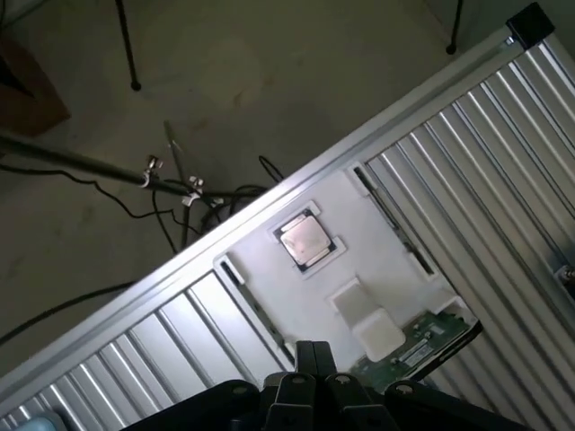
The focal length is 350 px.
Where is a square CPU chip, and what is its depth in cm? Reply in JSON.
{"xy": [302, 235], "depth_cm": 36.8}
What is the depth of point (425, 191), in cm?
39.0
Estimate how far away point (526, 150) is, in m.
0.39
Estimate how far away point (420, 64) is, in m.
1.25
